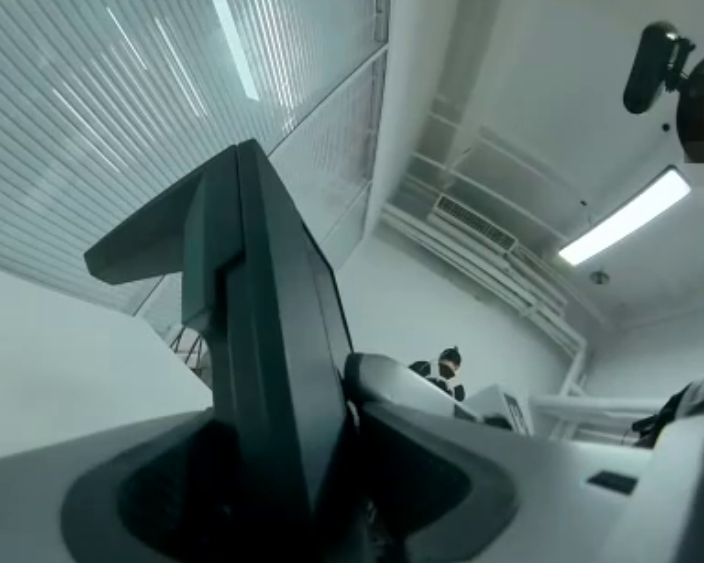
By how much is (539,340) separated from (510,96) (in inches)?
111.05

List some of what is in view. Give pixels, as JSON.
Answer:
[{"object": "telephone", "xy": [270, 371]}]

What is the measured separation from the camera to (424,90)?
192.7 cm

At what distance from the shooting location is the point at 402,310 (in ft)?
10.322

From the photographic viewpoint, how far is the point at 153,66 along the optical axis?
1.180ft

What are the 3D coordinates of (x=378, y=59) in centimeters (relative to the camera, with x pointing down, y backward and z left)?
(-102.2, -109.2, -17.0)

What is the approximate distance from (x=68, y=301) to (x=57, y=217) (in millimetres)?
198

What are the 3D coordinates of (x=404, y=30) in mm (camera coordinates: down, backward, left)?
(-1198, -1074, -316)

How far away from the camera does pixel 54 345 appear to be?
0.290 metres

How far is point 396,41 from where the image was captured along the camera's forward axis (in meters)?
1.086

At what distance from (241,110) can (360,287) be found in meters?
2.571

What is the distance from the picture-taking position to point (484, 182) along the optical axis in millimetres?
2768

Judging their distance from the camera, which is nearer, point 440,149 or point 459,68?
point 459,68

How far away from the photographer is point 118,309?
62.1 cm

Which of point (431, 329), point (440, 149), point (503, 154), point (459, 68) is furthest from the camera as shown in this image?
point (431, 329)

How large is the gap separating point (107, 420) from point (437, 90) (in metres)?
2.994

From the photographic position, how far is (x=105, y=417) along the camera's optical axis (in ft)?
0.925

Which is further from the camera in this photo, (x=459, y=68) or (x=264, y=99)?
(x=459, y=68)
